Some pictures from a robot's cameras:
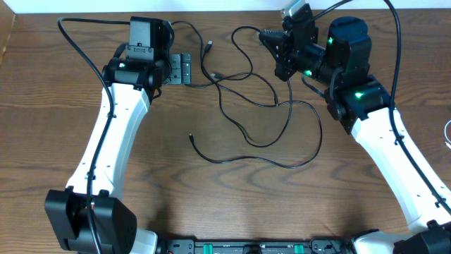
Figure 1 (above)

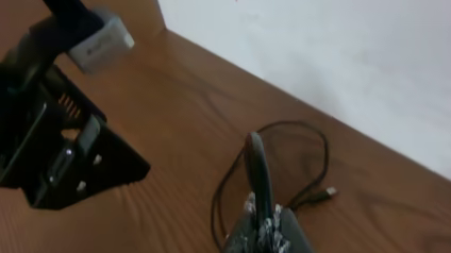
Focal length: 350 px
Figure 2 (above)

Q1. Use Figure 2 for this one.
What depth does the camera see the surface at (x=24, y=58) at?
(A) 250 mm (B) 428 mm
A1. A

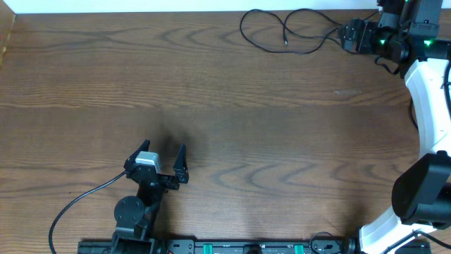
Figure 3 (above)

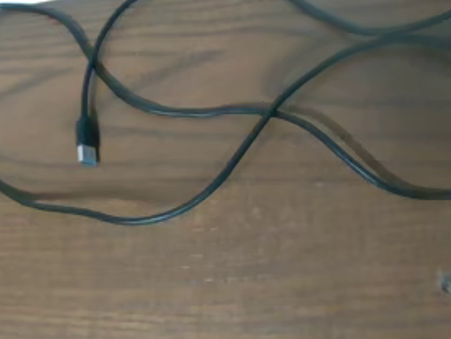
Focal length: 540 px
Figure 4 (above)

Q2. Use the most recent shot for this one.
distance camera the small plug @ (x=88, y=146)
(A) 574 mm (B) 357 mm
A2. B

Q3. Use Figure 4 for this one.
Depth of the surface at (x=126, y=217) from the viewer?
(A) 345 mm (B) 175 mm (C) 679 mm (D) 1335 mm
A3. A

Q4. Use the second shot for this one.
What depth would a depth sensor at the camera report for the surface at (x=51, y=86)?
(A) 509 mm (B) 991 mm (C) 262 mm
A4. C

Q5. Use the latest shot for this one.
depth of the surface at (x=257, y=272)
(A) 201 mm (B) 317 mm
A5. B

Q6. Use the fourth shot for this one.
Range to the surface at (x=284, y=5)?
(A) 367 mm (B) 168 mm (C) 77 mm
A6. A

